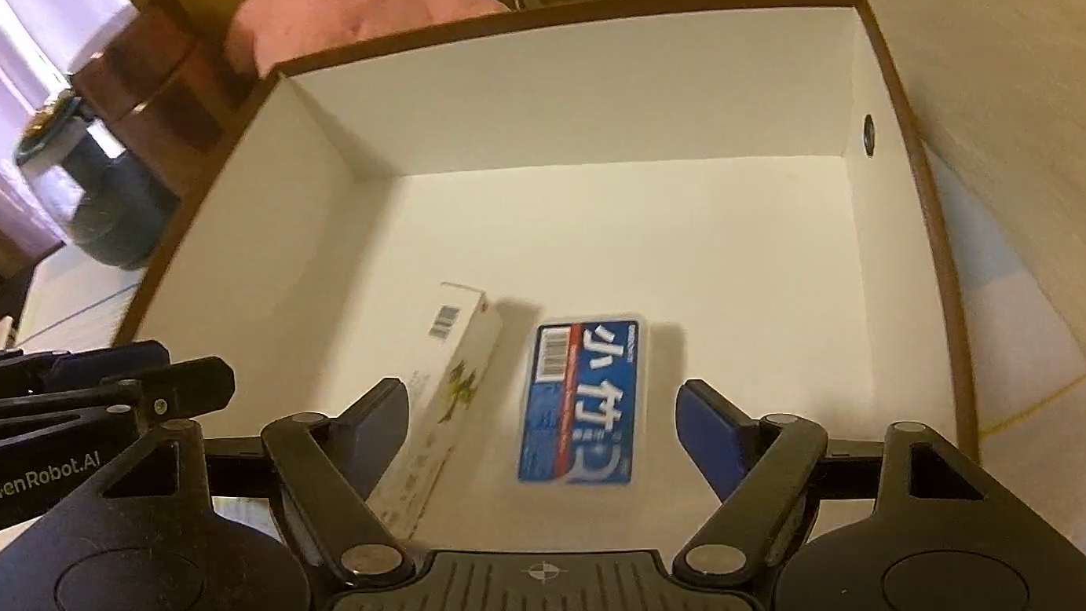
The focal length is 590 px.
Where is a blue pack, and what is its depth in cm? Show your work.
Position in the image: (585, 367)
Endpoints: (527, 394), (636, 405)
Apparent span = √((636 - 527)² + (405 - 394)²) = 110 px
True span ≈ 4.8 cm
Distance = focal length × true span / apparent span = 590 × 4.8 / 110 = 25.7 cm
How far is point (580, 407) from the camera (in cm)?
24.0
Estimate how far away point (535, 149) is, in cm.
36.0
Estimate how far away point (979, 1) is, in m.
0.21
